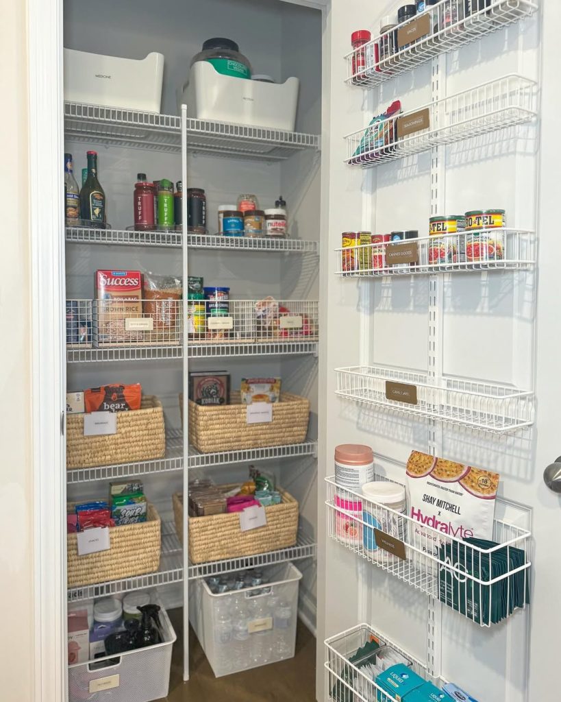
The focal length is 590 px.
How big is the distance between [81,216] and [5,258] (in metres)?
0.62

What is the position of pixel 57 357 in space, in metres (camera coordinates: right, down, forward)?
(-0.62, 0.02, 1.64)

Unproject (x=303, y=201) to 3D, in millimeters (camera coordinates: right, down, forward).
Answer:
(99, -653, 2590)

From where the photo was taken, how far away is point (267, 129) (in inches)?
90.0

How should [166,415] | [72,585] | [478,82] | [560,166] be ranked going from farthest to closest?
1. [166,415]
2. [72,585]
3. [478,82]
4. [560,166]

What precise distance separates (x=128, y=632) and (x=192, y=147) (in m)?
1.93

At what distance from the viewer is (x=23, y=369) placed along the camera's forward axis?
1.66m

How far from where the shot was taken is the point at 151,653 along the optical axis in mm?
2094

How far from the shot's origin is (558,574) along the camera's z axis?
1140 millimetres

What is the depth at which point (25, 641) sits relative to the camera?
5.57 ft

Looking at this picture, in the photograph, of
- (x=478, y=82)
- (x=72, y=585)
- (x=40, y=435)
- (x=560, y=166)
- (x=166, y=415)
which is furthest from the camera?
(x=166, y=415)

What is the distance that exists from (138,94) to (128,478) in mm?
1527

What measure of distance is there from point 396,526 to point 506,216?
0.75 m

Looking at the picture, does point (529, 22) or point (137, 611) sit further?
point (137, 611)

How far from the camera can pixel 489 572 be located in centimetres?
114

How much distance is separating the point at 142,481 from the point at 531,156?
2.00 m

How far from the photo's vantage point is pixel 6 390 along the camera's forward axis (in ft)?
5.41

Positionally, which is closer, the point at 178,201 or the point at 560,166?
the point at 560,166

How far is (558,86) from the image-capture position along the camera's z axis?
111 centimetres

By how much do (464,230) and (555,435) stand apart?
1.50ft

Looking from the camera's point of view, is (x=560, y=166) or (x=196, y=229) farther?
(x=196, y=229)

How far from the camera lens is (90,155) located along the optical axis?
7.16 ft

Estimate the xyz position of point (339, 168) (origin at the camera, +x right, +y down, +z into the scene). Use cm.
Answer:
(18, -56, 180)
